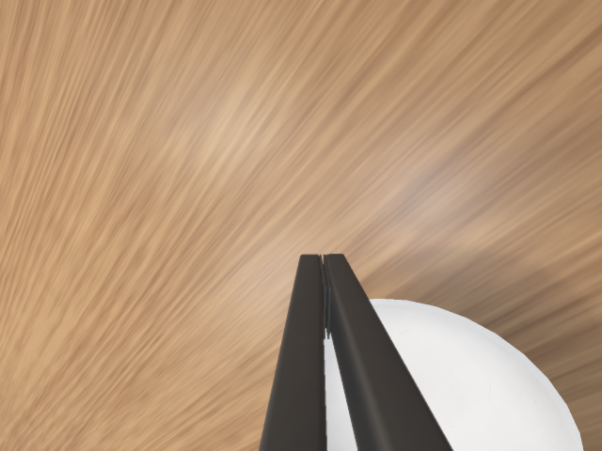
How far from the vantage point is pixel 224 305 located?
0.232 meters

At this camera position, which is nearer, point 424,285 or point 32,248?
point 424,285

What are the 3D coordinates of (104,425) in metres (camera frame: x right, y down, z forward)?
(-0.230, 0.234, 0.342)

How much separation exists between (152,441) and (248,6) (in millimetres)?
405

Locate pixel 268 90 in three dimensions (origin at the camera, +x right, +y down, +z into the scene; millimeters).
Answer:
(-20, -84, 183)

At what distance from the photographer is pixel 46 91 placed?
26.7 cm

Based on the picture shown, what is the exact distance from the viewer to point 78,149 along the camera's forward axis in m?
0.266

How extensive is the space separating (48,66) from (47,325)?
0.288m

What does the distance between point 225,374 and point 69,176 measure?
0.773 ft

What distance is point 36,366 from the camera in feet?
1.258

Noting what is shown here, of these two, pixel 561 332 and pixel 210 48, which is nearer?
pixel 561 332

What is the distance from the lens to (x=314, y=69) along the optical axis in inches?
6.67

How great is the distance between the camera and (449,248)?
0.160 m

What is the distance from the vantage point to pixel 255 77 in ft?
0.606

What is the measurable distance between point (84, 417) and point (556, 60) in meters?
0.539

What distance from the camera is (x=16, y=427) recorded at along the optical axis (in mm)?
449

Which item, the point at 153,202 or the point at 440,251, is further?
the point at 153,202
